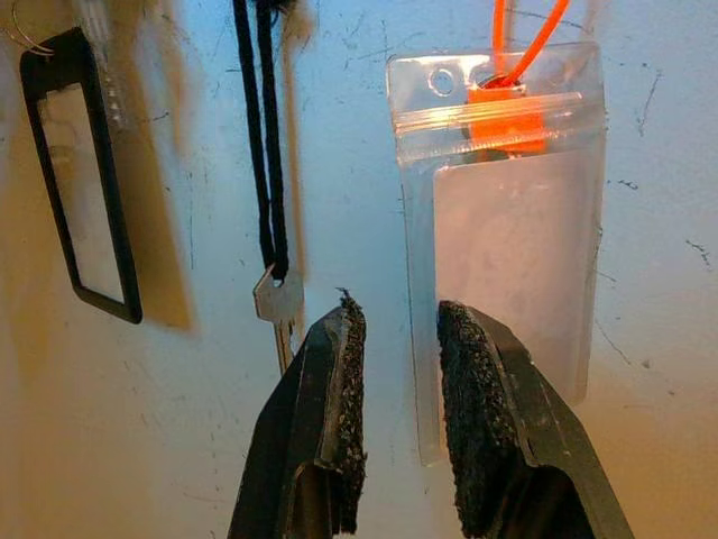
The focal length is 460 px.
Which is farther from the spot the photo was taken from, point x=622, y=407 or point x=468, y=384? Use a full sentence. In this photo, of point x=622, y=407 and point x=468, y=384, the more distant one is point x=622, y=407.
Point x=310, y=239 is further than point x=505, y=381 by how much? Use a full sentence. The camera's distance to point x=310, y=239 is greater than its distance to point x=505, y=381 by 70mm.
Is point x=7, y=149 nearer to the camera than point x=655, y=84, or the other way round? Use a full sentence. Looking at point x=655, y=84 and point x=7, y=149, what sits nearer the lens is point x=655, y=84.
